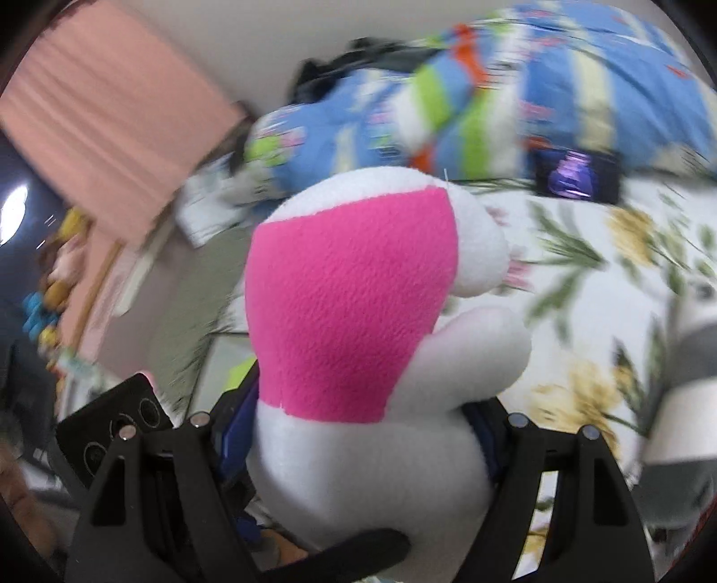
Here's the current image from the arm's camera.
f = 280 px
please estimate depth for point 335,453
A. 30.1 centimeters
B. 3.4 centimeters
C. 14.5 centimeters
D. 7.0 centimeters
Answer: D
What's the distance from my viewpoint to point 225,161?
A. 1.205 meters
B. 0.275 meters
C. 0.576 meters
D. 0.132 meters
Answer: C
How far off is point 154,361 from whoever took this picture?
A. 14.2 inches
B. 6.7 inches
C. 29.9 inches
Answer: C
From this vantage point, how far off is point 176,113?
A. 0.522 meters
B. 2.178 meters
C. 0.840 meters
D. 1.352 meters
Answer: C
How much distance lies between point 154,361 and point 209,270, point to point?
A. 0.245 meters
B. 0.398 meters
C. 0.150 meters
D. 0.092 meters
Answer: B
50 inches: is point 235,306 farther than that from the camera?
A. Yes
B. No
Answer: B
